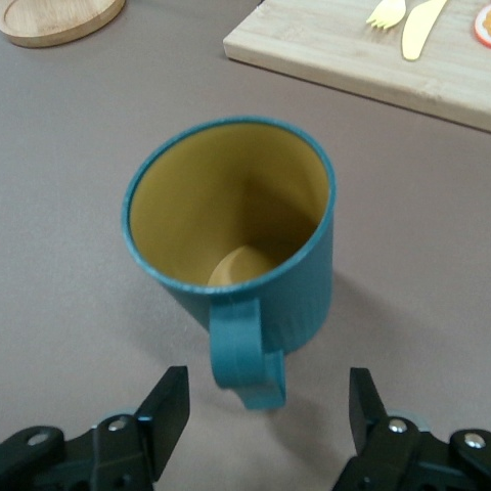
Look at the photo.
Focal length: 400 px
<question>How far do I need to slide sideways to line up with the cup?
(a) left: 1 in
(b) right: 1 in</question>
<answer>a</answer>
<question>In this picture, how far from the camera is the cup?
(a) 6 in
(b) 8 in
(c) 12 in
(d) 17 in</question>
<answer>b</answer>
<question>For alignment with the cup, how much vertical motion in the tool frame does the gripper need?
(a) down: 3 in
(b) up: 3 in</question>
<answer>b</answer>
